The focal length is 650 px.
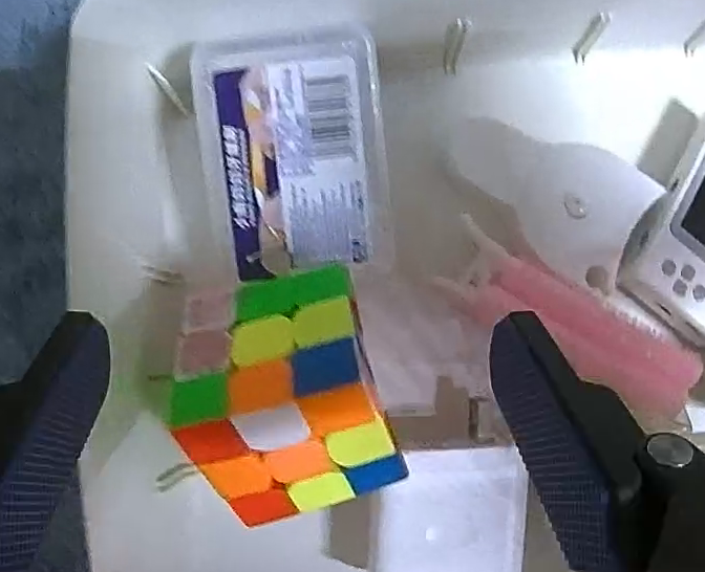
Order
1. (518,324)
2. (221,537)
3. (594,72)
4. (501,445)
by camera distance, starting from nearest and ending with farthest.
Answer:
(518,324)
(501,445)
(221,537)
(594,72)

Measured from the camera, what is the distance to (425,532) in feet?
0.670

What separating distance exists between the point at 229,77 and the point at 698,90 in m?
0.205

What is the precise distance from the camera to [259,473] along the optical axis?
0.178 meters

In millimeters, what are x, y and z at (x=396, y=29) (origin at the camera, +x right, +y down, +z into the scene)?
(17, -90, 216)

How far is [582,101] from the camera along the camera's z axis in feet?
0.813

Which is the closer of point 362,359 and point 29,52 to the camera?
point 362,359

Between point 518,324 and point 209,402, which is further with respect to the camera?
point 209,402

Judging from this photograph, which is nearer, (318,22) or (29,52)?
(318,22)

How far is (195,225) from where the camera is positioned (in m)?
0.238

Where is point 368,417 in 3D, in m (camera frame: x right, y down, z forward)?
(0.005, 0.035, 0.170)

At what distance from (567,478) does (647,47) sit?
0.227m

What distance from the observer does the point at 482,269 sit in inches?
9.02

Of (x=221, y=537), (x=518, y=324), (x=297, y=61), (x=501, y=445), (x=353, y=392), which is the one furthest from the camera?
(x=221, y=537)

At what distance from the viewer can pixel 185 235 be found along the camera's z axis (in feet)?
0.778

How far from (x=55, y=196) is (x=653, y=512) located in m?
0.235

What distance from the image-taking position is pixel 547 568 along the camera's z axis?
23.2cm

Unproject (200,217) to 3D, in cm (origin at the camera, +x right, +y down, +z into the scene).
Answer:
(-5.7, -2.5, 23.8)

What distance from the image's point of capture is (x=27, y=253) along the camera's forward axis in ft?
0.771

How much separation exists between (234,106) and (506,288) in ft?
0.356

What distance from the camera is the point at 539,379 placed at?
3.91 inches

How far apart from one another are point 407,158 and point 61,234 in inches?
5.48

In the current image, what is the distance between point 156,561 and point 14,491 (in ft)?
0.410
